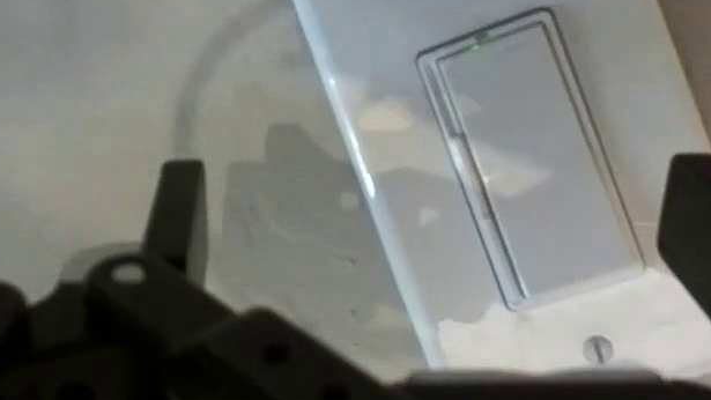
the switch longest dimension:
64 mm
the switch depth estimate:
197 mm
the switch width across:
32 mm
